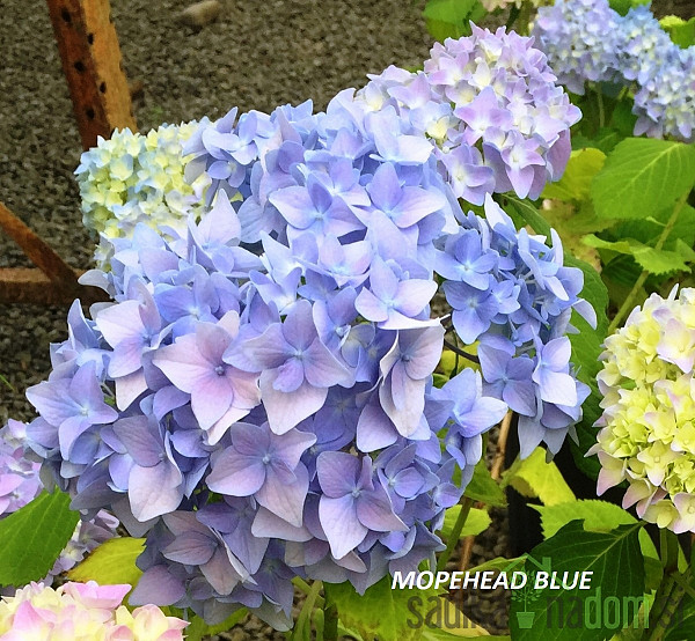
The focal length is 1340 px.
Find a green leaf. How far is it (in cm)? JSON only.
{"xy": [591, 602], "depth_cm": 69.9}
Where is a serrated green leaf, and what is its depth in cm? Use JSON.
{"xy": [399, 612], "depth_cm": 62.1}
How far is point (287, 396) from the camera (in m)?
0.528
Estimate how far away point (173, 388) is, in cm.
53.8
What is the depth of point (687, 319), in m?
0.637
